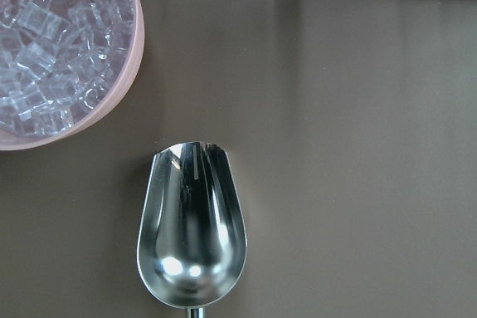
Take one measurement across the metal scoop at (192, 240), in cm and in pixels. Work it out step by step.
True size ≈ 14.5 cm
Opposite edges: (183, 307), (206, 143)
Size in pixels = √((206 - 183)² + (307 - 143)²) = 166 px
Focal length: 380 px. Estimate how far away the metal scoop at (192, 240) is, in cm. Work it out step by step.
Depth = focal length × true size / size in pixels = 380 × 14.5 / 166 = 33.2 cm
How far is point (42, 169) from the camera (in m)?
0.382
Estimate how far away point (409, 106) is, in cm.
37.9
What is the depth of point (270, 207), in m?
0.376
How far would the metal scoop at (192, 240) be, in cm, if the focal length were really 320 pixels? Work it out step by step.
Depth = focal length × true size / size in pixels = 320 × 14.5 / 166 = 28.0 cm
